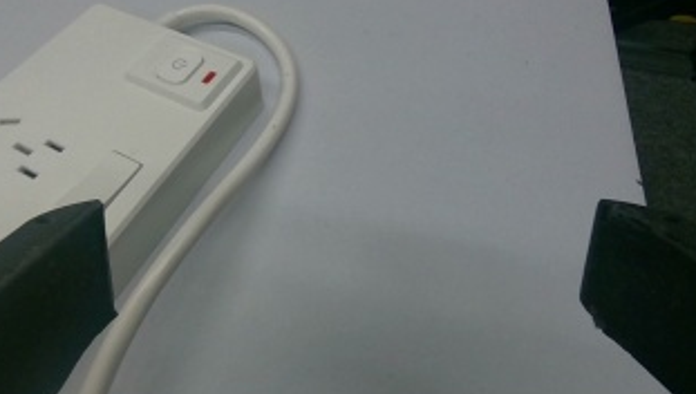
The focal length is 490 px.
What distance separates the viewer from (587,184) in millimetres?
202

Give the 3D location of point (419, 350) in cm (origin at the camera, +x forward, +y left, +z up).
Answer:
(16.2, -2.3, -5.0)

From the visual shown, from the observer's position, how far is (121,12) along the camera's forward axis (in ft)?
0.66

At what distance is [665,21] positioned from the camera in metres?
1.14

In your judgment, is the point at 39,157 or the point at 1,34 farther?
the point at 1,34

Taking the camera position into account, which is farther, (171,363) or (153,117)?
(153,117)

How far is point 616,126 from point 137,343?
0.21 m

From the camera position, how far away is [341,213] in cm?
18.7

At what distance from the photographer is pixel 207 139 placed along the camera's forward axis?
177 millimetres

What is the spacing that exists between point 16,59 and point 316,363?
202 mm

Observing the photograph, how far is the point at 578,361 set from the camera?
16.4 centimetres

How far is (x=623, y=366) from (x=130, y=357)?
158mm

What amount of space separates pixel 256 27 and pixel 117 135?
95 millimetres

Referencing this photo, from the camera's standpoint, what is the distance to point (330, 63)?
229 millimetres

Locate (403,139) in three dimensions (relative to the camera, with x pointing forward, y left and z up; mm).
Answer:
(207, -23, 24)

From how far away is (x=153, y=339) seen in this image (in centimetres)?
15.6

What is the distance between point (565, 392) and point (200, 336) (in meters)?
0.12

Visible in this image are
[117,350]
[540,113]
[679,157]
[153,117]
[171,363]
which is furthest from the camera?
[679,157]

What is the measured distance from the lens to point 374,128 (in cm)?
21.0

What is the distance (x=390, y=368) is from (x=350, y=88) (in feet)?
0.40

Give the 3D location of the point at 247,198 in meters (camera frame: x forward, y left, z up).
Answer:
(0.187, 0.040, 0.000)

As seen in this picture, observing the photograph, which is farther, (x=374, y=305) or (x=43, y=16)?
(x=43, y=16)

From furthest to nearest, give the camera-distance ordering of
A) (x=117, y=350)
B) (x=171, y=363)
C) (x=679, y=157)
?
(x=679, y=157) → (x=171, y=363) → (x=117, y=350)
